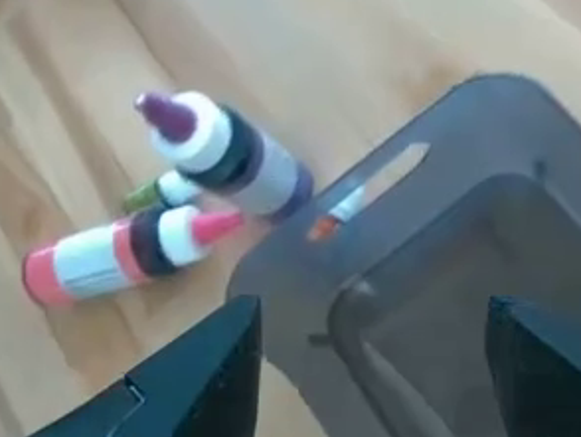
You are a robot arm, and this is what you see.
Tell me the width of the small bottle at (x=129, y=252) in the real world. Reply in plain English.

My estimate is 3.3 centimetres.

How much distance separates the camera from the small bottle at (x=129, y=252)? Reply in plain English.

Around 31.7 centimetres.

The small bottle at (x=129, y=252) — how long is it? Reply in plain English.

It comes to about 11.7 centimetres.

